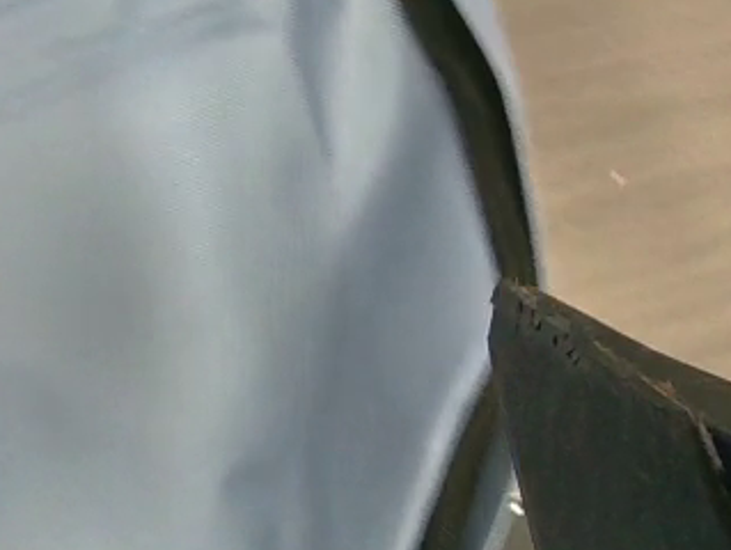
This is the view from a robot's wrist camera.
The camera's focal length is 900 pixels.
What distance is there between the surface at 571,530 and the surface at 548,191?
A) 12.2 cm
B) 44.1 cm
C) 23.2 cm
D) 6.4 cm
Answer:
C
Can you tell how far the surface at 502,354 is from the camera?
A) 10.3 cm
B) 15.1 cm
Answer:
B
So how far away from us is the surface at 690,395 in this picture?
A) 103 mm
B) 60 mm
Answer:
A
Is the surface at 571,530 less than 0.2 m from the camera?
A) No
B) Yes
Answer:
B
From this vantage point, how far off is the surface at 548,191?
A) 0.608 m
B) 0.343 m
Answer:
B
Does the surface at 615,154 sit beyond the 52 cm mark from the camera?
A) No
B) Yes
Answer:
A
